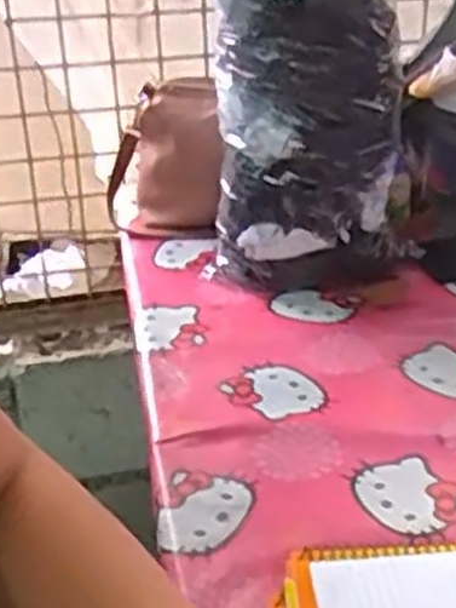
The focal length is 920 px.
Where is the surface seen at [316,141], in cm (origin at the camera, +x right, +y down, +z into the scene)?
(7.8, -14.4, 81.2)

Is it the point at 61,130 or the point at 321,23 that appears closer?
the point at 321,23

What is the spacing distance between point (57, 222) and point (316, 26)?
19.99 inches

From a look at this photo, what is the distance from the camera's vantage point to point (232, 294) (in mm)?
908

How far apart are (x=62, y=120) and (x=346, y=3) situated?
444 mm

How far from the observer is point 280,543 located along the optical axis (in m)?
0.623

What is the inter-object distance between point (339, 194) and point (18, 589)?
1.785ft

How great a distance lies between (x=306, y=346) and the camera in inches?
32.61

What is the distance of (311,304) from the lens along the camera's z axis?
0.873 metres

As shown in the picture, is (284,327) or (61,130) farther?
(61,130)

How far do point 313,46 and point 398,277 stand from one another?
25.5 cm

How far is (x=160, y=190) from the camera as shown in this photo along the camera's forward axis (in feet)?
3.337

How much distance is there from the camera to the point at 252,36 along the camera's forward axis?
0.790 meters

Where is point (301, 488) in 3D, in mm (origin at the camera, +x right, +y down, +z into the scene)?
(54, 134, 671)

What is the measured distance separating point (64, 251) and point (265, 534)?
0.630 metres

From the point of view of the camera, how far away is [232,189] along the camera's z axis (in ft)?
2.872

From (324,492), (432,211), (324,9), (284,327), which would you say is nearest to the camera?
(324,492)

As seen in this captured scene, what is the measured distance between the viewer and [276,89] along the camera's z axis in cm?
80.4

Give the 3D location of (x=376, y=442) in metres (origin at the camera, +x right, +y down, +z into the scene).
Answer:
(0.115, 0.107, 0.706)

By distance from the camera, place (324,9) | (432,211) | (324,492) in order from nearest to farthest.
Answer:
(324,492)
(324,9)
(432,211)

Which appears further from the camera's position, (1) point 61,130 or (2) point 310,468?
(1) point 61,130

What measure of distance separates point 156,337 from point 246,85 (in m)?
0.239

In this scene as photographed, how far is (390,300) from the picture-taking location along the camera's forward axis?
878 mm
